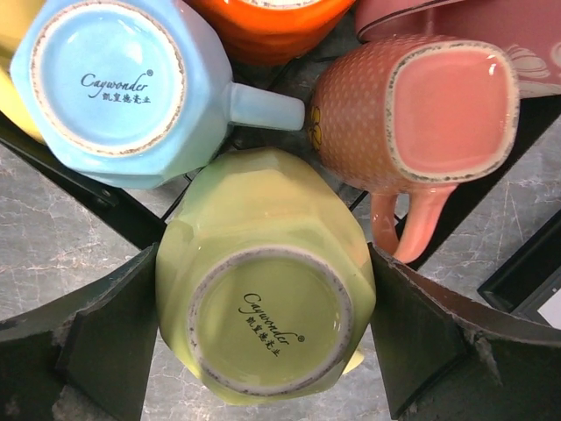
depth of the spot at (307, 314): 4.3 in
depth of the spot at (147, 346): 4.6 in
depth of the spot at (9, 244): 10.0 in
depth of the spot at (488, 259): 11.7 in
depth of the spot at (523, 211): 11.5 in
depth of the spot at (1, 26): 5.3 in
